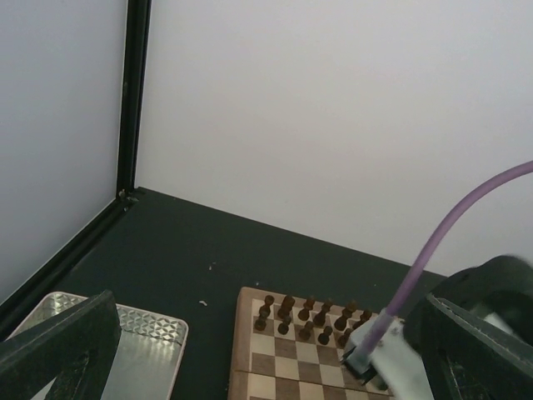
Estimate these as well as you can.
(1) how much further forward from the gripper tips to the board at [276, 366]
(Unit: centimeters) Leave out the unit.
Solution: 20.8
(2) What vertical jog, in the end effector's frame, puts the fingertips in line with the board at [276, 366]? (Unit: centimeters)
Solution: down by 29.1
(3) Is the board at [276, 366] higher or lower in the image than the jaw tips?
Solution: lower
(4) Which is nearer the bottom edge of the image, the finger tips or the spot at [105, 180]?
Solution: the finger tips
